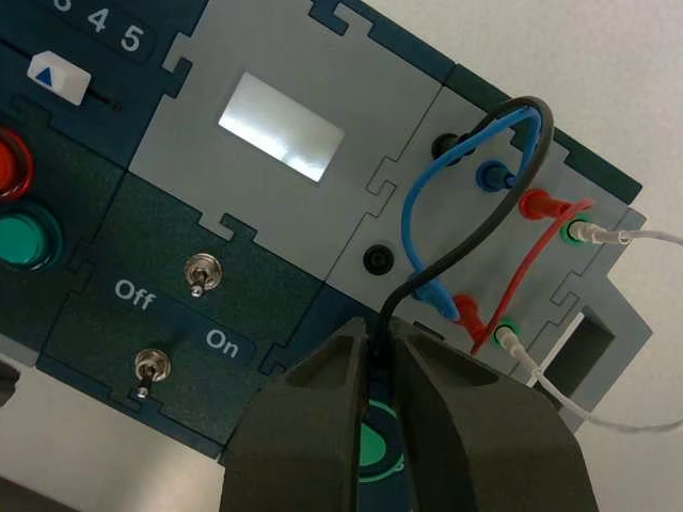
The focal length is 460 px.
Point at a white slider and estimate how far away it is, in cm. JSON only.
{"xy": [60, 78], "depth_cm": 17.5}
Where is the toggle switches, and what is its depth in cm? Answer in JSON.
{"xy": [202, 272], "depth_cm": 20.3}
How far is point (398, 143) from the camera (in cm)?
19.5
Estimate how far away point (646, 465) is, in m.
0.328
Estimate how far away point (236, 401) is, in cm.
22.1
